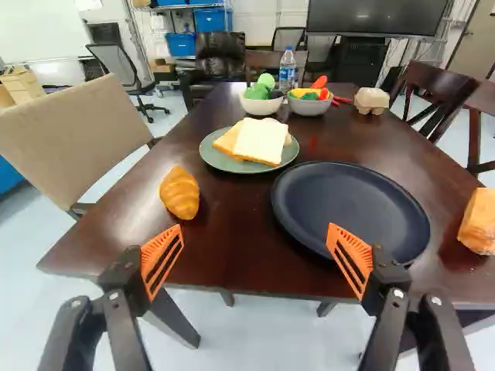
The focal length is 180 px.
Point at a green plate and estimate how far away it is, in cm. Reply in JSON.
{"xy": [212, 156], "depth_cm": 45.8}
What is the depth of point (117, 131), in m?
0.643
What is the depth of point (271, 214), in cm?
32.2
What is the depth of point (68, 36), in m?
3.206
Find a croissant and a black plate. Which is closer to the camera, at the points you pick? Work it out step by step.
Croissant: at (179, 188), depth ~ 31.4 cm
Black plate: at (319, 193), depth ~ 35.9 cm
Compare the depths: 31.4 < 35.9
Closer to the camera: croissant
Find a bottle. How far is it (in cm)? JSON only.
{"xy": [288, 62], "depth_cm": 70.1}
